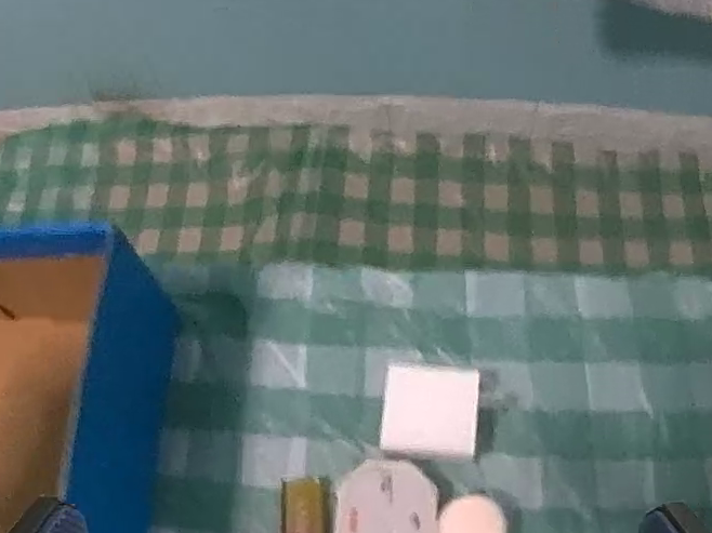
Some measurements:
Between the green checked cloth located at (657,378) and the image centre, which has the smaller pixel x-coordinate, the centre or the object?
The centre.
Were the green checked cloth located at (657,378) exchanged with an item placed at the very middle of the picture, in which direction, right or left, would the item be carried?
Right.
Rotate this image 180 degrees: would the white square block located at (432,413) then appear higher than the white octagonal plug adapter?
No.
